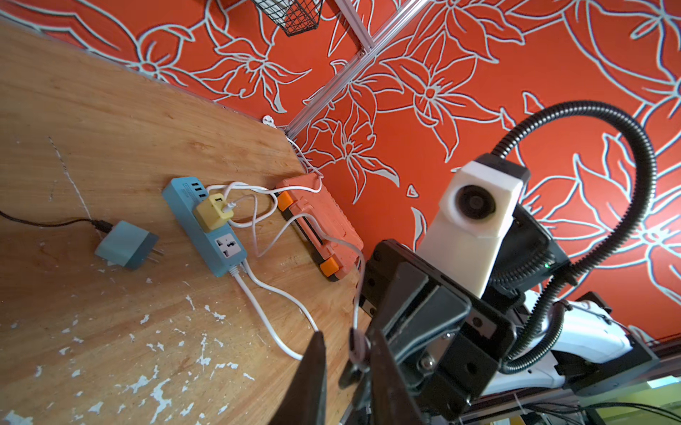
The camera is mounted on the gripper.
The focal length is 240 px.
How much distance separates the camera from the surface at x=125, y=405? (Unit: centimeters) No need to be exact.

24cm

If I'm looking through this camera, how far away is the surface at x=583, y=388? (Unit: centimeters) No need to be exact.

29cm

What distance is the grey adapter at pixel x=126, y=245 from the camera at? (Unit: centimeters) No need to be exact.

29cm

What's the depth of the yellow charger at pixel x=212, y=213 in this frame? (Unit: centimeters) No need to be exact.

36cm

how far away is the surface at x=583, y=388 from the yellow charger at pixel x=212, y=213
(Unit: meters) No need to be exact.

0.53m

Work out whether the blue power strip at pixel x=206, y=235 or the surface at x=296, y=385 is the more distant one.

the blue power strip at pixel x=206, y=235

